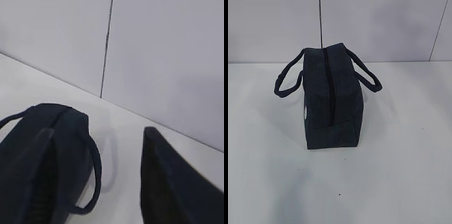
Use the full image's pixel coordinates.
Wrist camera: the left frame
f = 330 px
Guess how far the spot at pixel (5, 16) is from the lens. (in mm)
813
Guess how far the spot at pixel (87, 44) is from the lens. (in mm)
746
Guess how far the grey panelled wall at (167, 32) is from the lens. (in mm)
626
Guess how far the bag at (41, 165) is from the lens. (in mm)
94
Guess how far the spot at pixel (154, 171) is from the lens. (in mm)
100
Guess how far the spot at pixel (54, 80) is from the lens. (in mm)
893
